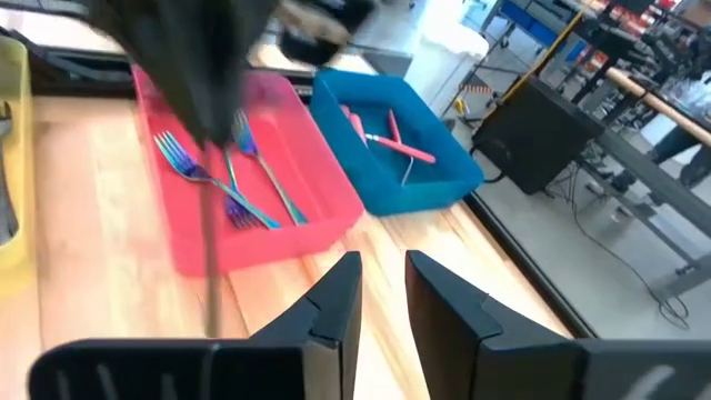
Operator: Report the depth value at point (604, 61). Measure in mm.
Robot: 2571 millimetres
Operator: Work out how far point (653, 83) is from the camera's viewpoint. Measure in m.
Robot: 2.214 metres
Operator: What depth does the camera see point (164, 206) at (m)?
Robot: 0.291 metres
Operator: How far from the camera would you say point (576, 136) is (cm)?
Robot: 215.2 centimetres
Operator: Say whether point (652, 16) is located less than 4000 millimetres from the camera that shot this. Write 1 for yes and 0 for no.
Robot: 1
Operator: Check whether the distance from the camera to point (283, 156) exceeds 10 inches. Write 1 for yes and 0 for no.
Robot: 1
